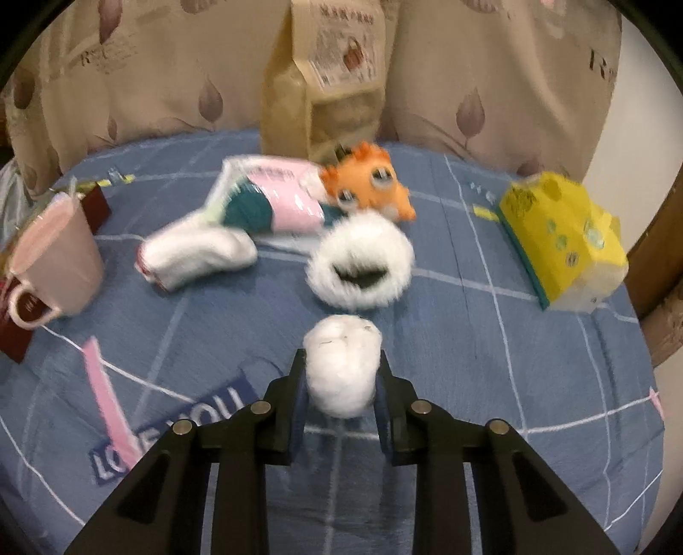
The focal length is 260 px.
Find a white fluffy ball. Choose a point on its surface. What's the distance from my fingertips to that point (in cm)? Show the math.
Where the fingertips would meet: at (342, 361), depth ≈ 12.9 cm
White fluffy ball: at (342, 346), depth ≈ 10.1 cm
Ahead = object depth − fingertip depth = 10.1 − 12.9 = -2.8 cm
Right of the fingertips ≈ 0.0 cm
Down from the fingertips ≈ -1.5 cm
Distance = √(ahead² + right² + down²) = √((-2.8)² + 0.0² + (-1.5)²) = 3.2 cm
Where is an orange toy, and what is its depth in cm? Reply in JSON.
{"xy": [363, 182], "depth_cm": 17.6}
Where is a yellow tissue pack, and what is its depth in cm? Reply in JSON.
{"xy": [553, 241], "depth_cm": 18.5}
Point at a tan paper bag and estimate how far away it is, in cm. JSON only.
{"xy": [325, 70], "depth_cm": 19.7}
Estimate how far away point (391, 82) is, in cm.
29.9
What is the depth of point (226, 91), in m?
0.323
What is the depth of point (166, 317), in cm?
15.9
